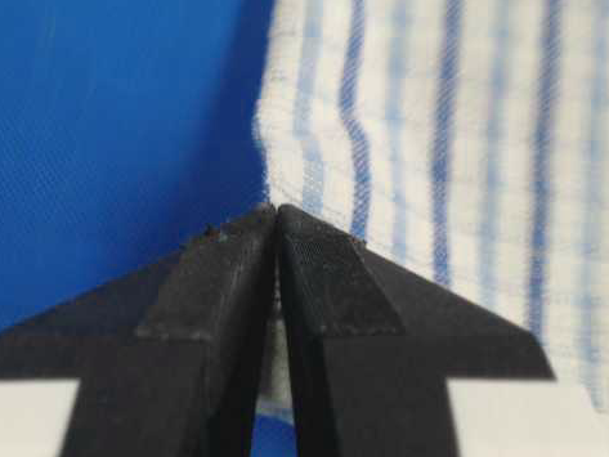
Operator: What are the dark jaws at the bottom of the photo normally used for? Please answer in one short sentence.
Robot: They are normally used for gripping and holding objects.
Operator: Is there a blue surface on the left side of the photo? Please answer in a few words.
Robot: Yes, there is.
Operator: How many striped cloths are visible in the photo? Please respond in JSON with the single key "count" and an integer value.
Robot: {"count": 1}
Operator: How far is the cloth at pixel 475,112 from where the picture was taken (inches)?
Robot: 8.3 inches
